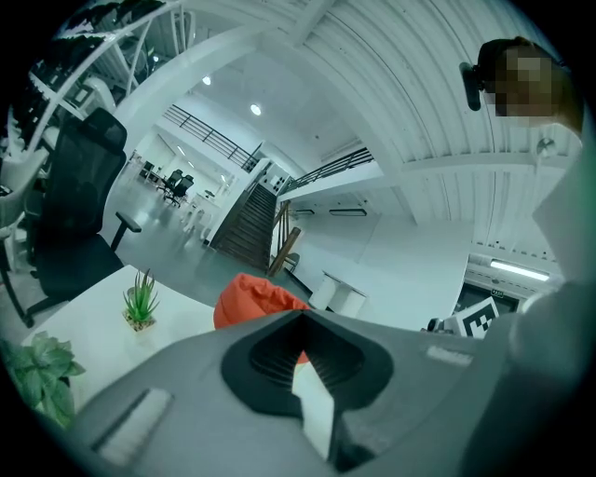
pixel [298, 114] vs pixel [359, 171] nearer: Pixel [359, 171].
pixel [337, 263] depth from viewpoint: 3.10 metres.
pixel [272, 169] distance from lens: 5.73 metres.
farther of pixel [284, 181] and pixel [414, 195]: Pixel [284, 181].
camera range to pixel [262, 236]: 3.59 metres.
